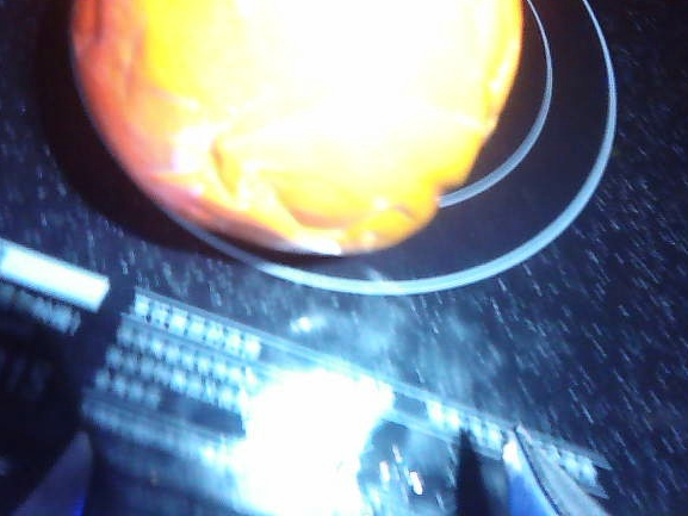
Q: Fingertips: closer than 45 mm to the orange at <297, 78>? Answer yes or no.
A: No.
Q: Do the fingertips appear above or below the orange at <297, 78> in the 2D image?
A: Below.
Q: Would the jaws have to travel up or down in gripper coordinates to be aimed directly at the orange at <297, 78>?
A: Up.
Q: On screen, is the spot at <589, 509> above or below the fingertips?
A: Below.
